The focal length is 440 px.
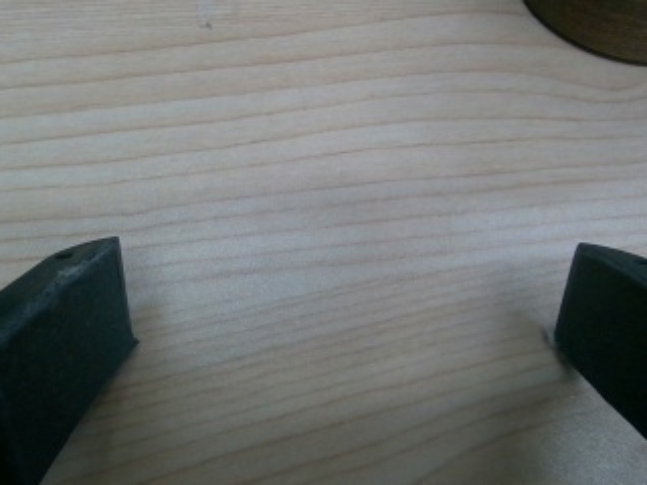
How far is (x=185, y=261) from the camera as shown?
10.2 centimetres

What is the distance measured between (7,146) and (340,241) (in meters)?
0.09

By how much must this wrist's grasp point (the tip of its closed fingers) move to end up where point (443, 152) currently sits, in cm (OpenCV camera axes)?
(2.8, -3.2, 0.6)

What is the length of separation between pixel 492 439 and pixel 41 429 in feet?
0.27

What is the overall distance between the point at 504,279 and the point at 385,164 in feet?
0.14

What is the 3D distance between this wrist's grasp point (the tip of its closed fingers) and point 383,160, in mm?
32

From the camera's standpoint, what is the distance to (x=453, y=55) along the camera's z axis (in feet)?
0.44

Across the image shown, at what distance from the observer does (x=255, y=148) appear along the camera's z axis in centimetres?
11.7

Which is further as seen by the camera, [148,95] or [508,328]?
[148,95]

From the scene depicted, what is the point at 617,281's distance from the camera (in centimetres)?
7.3

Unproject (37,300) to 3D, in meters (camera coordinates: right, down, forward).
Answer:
(-0.040, 0.008, 0.059)

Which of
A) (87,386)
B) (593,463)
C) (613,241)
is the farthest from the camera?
(613,241)

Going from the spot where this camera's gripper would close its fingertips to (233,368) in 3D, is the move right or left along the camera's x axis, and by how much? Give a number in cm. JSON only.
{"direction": "left", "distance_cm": 2.3}

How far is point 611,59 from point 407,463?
132mm

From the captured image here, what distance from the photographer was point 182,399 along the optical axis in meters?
0.09

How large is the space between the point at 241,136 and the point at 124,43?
5.2 cm

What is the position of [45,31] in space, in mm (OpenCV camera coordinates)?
(-86, -66, 131)

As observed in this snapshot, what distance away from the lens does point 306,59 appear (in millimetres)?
131

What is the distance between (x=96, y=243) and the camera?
0.08m

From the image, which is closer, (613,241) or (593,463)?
(593,463)

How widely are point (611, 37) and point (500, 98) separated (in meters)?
0.04

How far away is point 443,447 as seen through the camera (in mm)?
89

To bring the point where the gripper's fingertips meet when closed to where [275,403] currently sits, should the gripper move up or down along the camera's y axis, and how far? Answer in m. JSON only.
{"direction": "down", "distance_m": 0.026}

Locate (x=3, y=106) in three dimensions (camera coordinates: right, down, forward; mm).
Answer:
(-90, -39, 118)

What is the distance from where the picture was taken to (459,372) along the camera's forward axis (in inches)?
3.74

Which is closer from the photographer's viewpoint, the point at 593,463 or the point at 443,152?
the point at 593,463

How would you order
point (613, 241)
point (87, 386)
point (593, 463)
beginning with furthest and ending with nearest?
point (613, 241)
point (593, 463)
point (87, 386)
